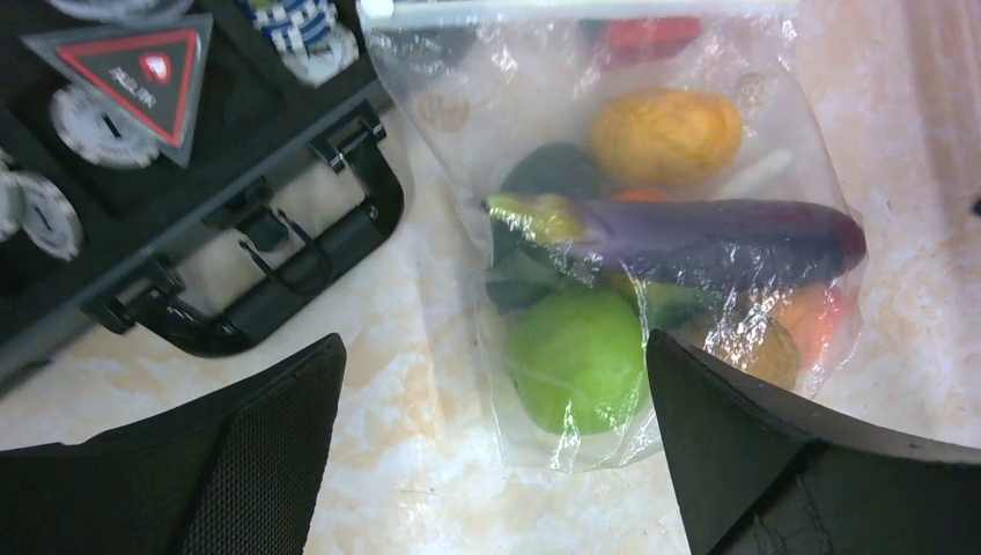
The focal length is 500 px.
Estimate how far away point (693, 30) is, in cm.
31.4
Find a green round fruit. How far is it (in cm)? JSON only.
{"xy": [574, 360], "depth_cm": 23.5}
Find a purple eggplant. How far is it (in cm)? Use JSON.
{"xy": [717, 239], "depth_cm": 23.2}
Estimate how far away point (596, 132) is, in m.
0.29
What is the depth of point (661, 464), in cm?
32.3
